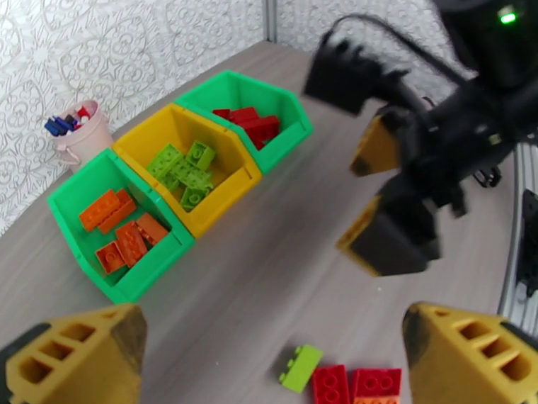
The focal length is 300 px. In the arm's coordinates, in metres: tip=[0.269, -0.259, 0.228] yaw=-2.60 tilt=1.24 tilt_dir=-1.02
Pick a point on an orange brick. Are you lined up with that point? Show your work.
Orange brick: at (106, 204)
Where the gripper would land if it went straight down: (278, 379)
Offset right in the image ~ -0.228 m
Offset up in the image ~ 0.199 m
Image right, in the arm's axes = (cos(yaw), sin(yaw)) = (cos(-2.60), sin(-2.60)) = (-0.857, -0.516)
Image up, in the arm's axes = (-sin(yaw), cos(yaw)) = (0.516, -0.857)
Move = offset right * image right + offset up * image up = -0.228 * (-0.857, -0.516) + 0.199 * (0.516, -0.857) = (0.298, -0.053) m
Target = tip + move = (0.269, -0.259) + (0.298, -0.053) = (0.567, -0.312) m
Distance to move = sqrt(0.298**2 + (-0.053)**2) = 0.303 m
Lined up (within 0.02 m)? 0.303 >= 0.02, so no
